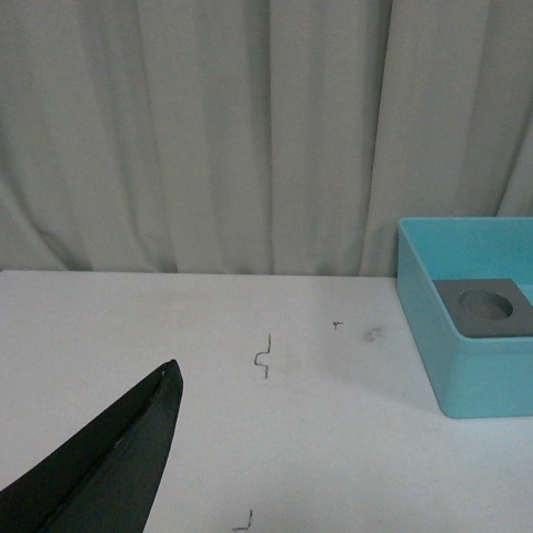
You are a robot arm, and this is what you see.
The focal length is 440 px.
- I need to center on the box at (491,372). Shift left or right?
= right
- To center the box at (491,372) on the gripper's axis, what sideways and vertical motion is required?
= right: 14.1 cm, then down: 18.8 cm
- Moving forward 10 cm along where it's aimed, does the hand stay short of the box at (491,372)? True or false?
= true
